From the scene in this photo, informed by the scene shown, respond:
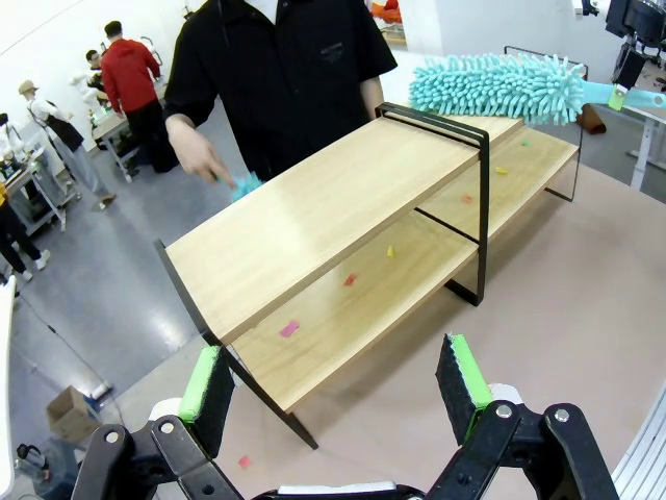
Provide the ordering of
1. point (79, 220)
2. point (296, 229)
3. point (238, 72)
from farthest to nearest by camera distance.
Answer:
point (79, 220) → point (238, 72) → point (296, 229)

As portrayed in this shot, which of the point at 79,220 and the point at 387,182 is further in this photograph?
the point at 79,220

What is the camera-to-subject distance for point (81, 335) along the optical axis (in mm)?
2137

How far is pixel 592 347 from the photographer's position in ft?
1.816

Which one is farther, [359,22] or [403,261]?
[359,22]

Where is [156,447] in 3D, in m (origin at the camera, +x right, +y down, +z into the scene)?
(-0.047, 0.051, 0.085)

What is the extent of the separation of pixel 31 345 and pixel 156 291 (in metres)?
1.280

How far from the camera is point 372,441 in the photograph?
56.0 centimetres

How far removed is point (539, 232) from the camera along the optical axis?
0.769 m

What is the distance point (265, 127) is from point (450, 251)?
453mm

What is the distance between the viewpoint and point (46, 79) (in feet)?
11.266

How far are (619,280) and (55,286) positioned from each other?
3.604m

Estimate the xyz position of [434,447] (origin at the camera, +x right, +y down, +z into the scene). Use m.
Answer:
(0.159, 0.300, 0.525)

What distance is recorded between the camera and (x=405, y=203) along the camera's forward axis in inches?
16.34

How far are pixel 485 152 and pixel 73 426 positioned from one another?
215.4 cm

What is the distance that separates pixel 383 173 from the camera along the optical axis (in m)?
0.465

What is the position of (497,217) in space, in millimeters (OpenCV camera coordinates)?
(289, -67, 616)

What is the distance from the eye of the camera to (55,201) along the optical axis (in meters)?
3.339

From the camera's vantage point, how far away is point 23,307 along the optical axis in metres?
2.583

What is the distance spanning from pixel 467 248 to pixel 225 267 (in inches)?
14.98

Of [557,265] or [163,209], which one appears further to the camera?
[163,209]

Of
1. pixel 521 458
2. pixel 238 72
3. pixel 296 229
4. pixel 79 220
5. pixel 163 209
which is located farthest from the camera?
pixel 79 220

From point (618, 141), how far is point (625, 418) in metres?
2.575
